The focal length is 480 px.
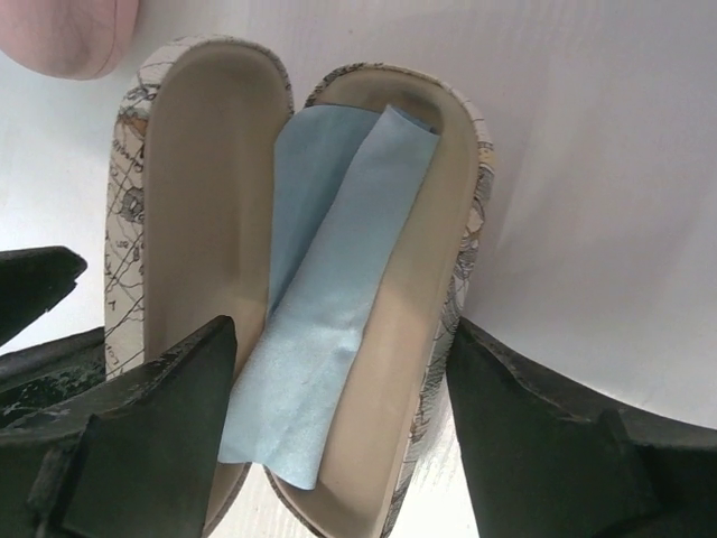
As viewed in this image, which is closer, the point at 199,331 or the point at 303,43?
the point at 199,331

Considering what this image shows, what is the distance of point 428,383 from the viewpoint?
0.121m

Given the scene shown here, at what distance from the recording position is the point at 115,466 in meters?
0.069

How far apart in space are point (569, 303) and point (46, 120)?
228 mm

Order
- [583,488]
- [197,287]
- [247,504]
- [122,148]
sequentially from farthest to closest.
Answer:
[247,504] → [197,287] → [122,148] → [583,488]

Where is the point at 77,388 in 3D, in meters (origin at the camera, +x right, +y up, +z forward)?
(-0.071, -0.030, 0.120)

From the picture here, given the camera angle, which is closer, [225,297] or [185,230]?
[185,230]

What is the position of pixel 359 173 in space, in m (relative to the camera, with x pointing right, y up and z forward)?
(0.000, 0.023, 0.118)

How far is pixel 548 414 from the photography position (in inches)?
3.04

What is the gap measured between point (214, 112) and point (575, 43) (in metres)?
0.087

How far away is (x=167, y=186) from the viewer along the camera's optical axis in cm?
10.0

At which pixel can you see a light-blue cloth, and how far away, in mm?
[325, 259], 128 mm

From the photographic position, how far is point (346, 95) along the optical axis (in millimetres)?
118

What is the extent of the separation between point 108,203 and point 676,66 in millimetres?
127

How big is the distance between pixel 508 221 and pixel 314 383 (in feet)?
0.236

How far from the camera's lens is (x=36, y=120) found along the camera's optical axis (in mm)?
216

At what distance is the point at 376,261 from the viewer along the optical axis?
0.124 metres

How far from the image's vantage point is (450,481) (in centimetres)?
17.1

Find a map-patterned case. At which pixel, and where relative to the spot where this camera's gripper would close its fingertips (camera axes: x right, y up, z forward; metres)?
(191, 168), offset (-0.031, 0.040, -0.043)
